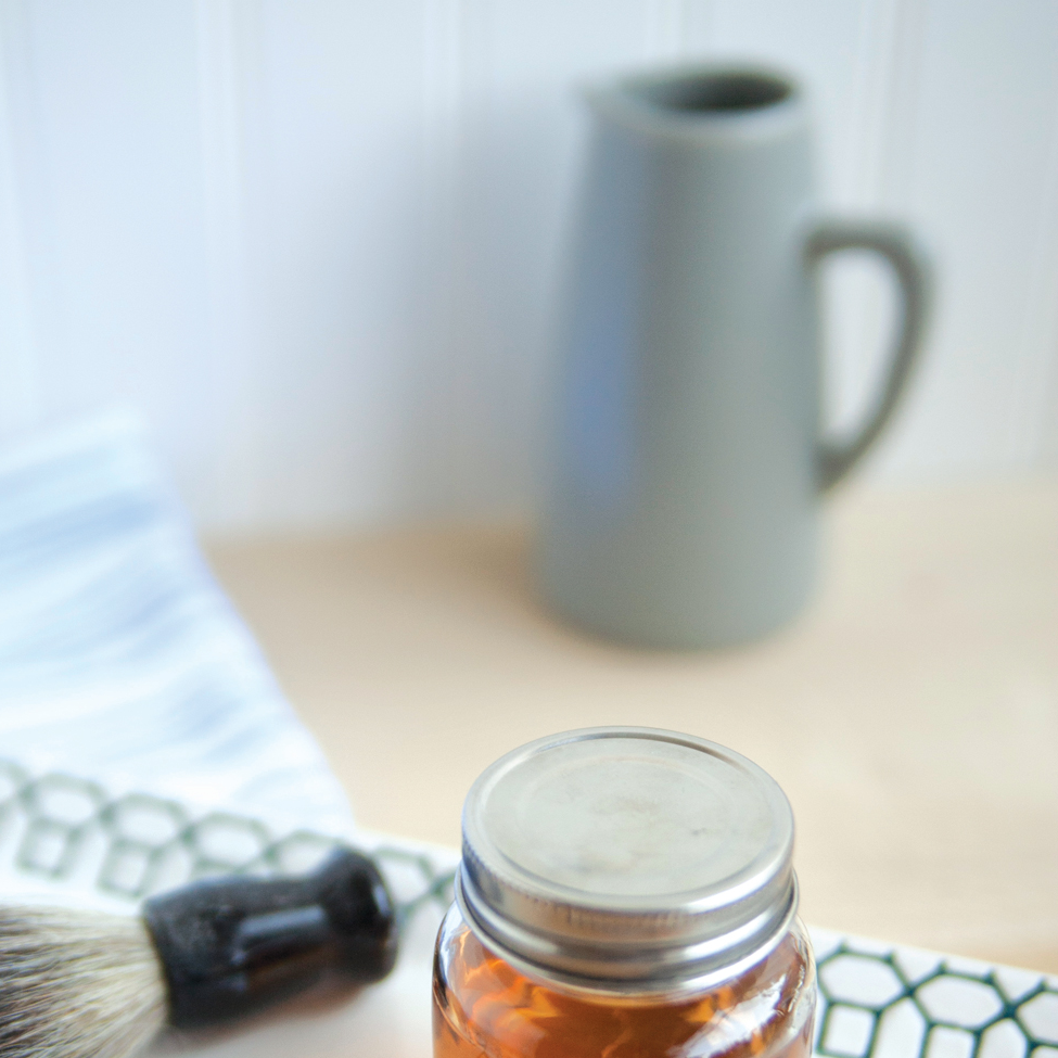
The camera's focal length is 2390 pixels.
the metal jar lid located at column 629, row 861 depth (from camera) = 42.1 cm
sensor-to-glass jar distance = 41.9 cm
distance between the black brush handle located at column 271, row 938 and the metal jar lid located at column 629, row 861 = 9.7 cm
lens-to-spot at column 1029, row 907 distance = 55.4 cm
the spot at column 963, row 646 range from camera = 66.9 cm
